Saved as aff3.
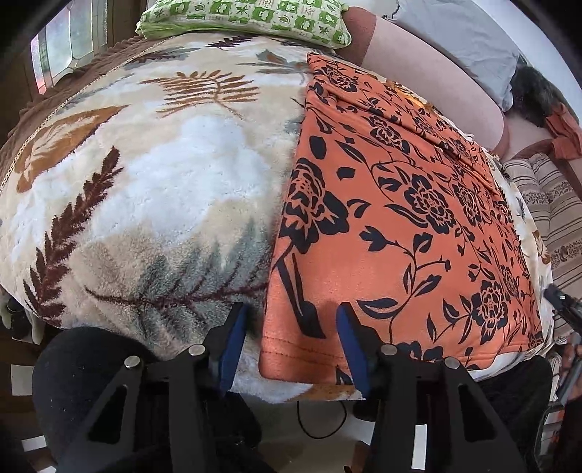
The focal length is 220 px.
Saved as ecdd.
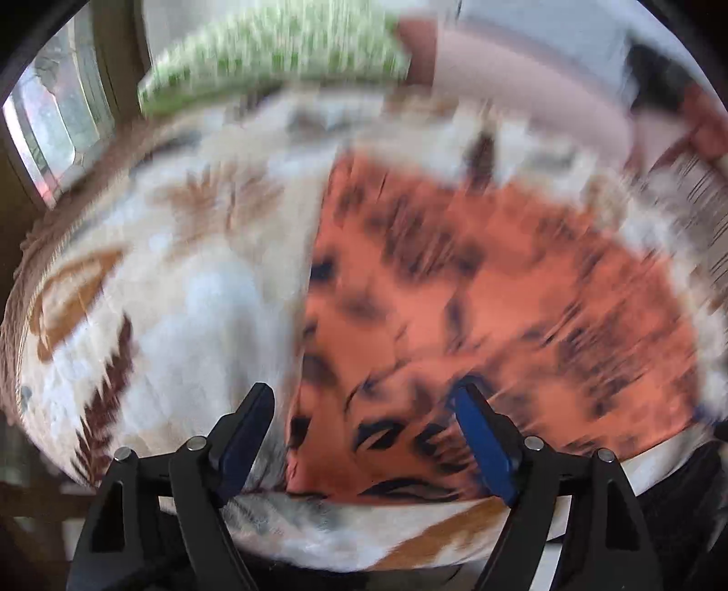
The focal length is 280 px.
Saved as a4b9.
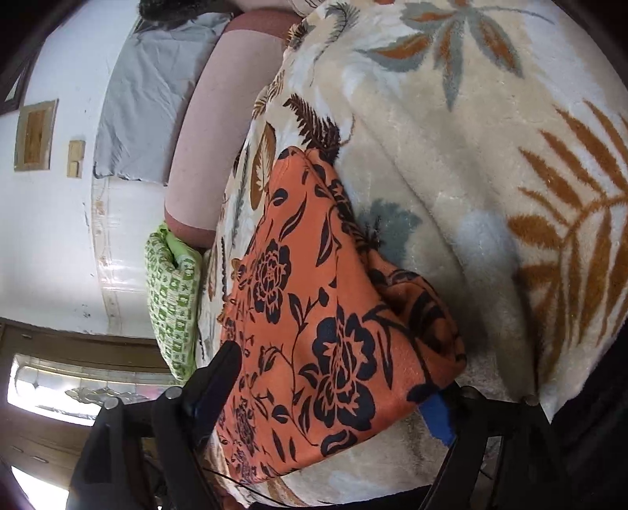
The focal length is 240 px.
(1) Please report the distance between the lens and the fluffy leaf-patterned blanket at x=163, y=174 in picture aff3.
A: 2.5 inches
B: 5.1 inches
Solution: B
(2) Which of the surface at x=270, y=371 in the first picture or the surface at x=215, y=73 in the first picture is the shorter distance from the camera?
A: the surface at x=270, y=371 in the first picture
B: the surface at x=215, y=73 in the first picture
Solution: A
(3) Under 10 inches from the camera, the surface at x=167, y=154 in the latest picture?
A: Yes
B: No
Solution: B
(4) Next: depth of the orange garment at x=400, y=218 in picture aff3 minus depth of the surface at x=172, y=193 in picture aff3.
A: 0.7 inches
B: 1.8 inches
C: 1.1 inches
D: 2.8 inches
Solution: B
